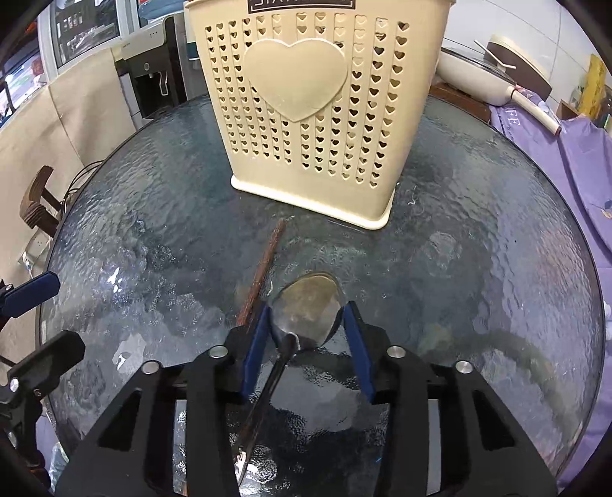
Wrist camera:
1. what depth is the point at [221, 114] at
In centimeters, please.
About 13.6 centimeters.
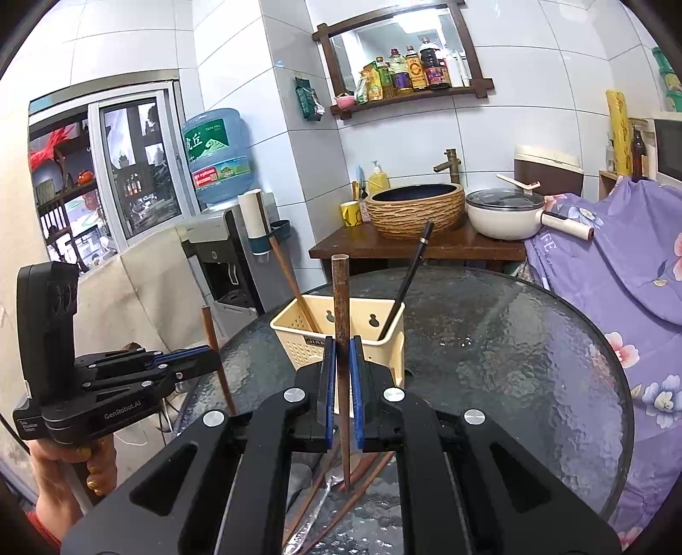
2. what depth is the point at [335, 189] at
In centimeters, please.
About 119.7 centimeters.
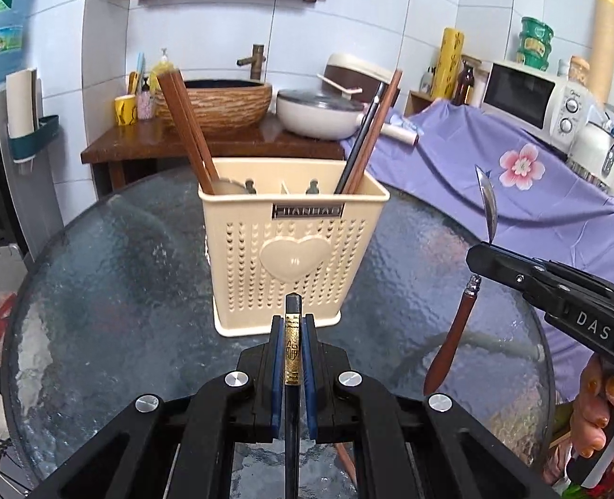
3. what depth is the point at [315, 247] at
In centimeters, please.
About 22.9 centimeters.
